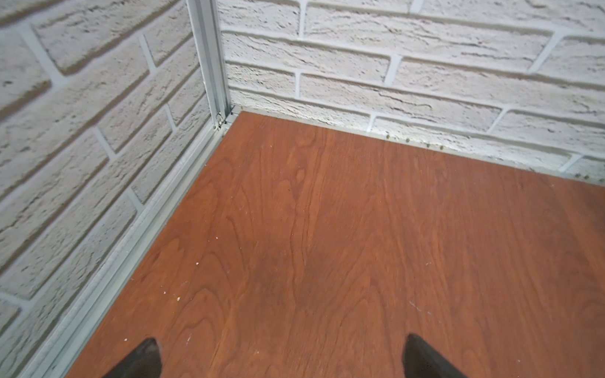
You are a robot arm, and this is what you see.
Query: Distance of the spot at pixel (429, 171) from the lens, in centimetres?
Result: 39 cm
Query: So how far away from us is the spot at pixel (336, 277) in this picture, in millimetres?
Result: 282 mm
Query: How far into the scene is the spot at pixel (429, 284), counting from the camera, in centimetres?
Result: 29 cm
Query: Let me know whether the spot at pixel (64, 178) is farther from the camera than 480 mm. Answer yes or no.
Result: no
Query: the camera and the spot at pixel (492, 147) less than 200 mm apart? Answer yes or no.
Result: no
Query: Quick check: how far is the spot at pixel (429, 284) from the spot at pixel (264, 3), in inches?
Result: 16 in
